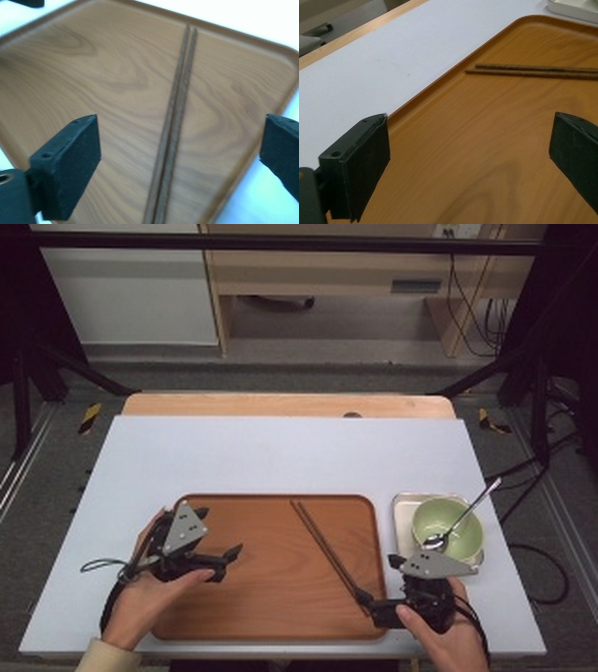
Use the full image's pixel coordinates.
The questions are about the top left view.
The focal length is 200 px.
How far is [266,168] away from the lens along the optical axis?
14.9 centimetres

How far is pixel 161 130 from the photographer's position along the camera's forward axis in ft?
0.60

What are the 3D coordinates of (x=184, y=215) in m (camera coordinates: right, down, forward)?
(0.024, 0.071, 0.137)

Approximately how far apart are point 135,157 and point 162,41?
0.17m

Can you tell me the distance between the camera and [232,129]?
171 mm

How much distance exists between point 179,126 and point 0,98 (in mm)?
213

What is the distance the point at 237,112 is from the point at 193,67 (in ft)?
0.25

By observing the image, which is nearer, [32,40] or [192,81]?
[192,81]

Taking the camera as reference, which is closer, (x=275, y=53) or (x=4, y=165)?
(x=4, y=165)

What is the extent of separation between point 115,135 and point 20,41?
0.26m

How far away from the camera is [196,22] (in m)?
0.27

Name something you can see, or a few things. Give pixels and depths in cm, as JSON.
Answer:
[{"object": "tray", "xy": [81, 70], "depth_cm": 25.6}]

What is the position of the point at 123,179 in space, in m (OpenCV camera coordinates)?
(-0.020, 0.053, 0.161)

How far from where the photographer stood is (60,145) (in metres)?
0.07

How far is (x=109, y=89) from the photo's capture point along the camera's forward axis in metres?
0.23

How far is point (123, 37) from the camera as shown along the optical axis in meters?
0.29

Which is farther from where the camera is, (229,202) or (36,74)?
(36,74)

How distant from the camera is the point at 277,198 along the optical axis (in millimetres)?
135
